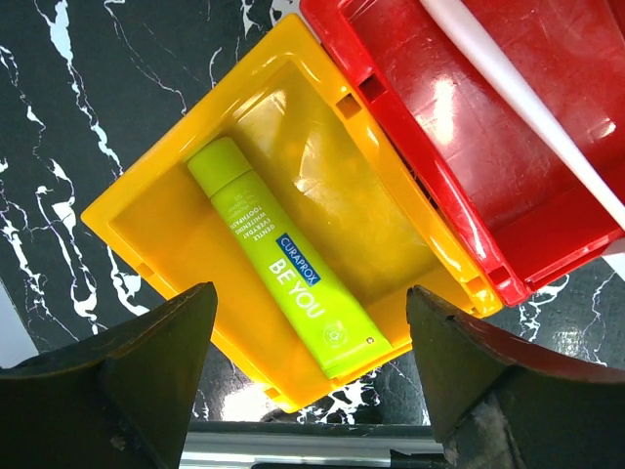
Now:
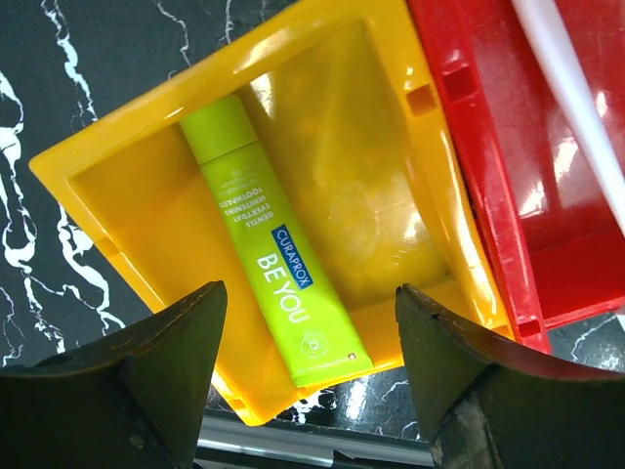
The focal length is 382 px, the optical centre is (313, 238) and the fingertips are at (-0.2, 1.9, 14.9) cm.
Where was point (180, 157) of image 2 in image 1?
[194, 196]
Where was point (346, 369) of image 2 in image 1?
[368, 354]
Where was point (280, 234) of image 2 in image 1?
[284, 241]
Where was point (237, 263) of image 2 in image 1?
[253, 272]
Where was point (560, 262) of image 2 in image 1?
[544, 221]
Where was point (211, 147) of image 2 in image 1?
[214, 180]
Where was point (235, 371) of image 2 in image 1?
[267, 367]
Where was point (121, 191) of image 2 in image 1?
[150, 227]
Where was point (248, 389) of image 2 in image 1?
[281, 382]
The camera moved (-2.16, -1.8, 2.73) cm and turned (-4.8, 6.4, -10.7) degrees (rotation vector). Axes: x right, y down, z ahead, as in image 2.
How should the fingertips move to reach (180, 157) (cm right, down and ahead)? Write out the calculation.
Same point in image 1: (194, 196)
Lens distortion: small
With the camera's turn undone = (194, 196) rotated by (4.8, -6.4, 10.7) degrees = (157, 134)
Disparity in x = 157 - 180 = -23 px
Pixels from centre = 157 - 313 = -156 px
Depth = (focal length × move right - pixels from centre × move ahead) / disparity = (382 × (-2.16) - (-156) × 2.73) / (-23) = (-825.12 - (-425.88)) / (-23) = -399.24 / (-23) = 17.4 cm
Right of the camera = (x - centre x) × depth / focal length = (180 - 313) × 17.4 / 382 = -6.1 cm
Down from the camera = (y - centre y) × depth / focal length = (157 - 238) × 17.4 / 382 = -3.7 cm
From the fingertips = (right, down, depth) - fingertips = (-6.1, -3.7, 17.4) - (-0.2, 1.9, 14.9) = (-5.9, -5.6, 2.5) cm
Is that point where the fingertips would close? no
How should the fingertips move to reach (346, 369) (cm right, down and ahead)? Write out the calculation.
Same point in image 1: (368, 354)
Lens distortion: small
With the camera's turn undone = (368, 354) rotated by (4.8, -6.4, 10.7) degrees = (306, 323)
Disparity in y = 323 - 369 = -46 px
Pixels from centre = 323 - 238 = 85 px
Depth = (focal length × move down - pixels from centre × move ahead) / disparity = (382 × (-1.8) - 85 × 2.73) / (-46) = (-687.6 - 232.05) / (-46) = -919.65 / (-46) = 20.0 cm
Right of the camera = (x - centre x) × depth / focal length = (346 - 313) × 20.0 / 382 = 1.7 cm
Down from the camera = (y - centre y) × depth / focal length = (369 - 238) × 20.0 / 382 = 6.9 cm
From the fingertips = (right, down, depth) - fingertips = (1.7, 6.9, 20.0) - (-0.2, 1.9, 14.9) = (1.9, 5.0, 5.1) cm
Is that point where the fingertips would close? no
